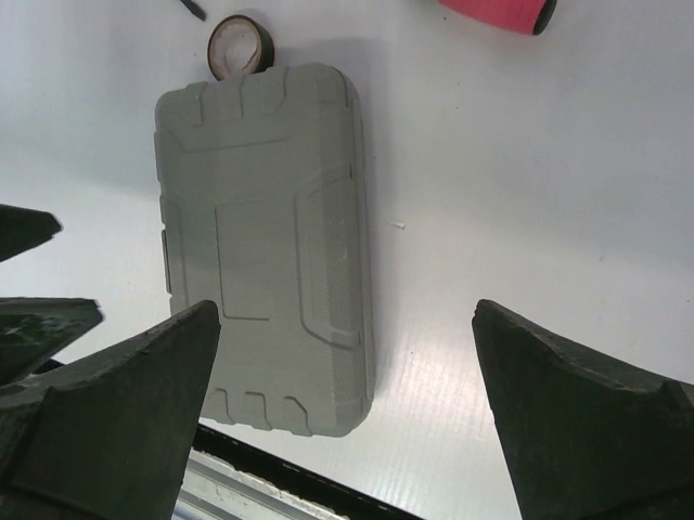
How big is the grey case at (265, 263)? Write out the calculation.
True size: about 19.2 cm
Edge pixels: (255, 75), (274, 428)
Size in the image = sqrt((274 - 255)^2 + (428 - 75)^2) = 354 px
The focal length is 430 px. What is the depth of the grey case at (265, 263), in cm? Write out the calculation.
Depth = focal length * true size / size in the image = 430 * 19.2 / 354 = 23.3 cm
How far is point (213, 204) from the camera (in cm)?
23.4
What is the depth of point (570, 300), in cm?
21.9
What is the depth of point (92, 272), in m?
0.34
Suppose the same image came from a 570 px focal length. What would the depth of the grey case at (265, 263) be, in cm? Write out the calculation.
Depth = focal length * true size / size in the image = 570 * 19.2 / 354 = 30.9 cm
